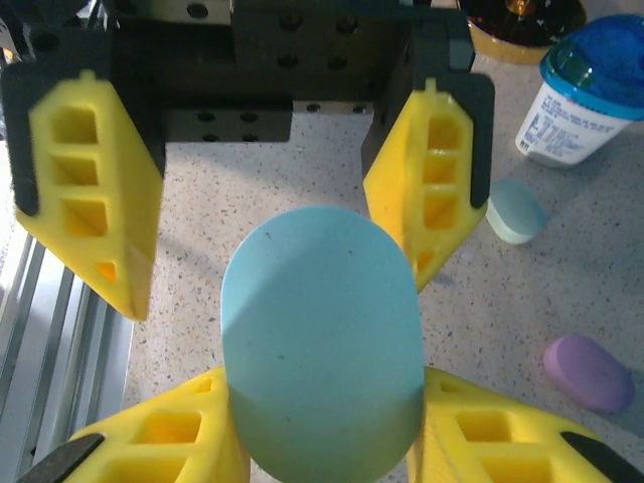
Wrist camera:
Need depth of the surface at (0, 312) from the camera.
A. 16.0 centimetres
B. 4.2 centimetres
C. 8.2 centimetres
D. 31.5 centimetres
D
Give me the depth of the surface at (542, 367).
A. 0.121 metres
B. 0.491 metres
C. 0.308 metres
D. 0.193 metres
C
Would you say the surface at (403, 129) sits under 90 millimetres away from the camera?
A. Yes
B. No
B
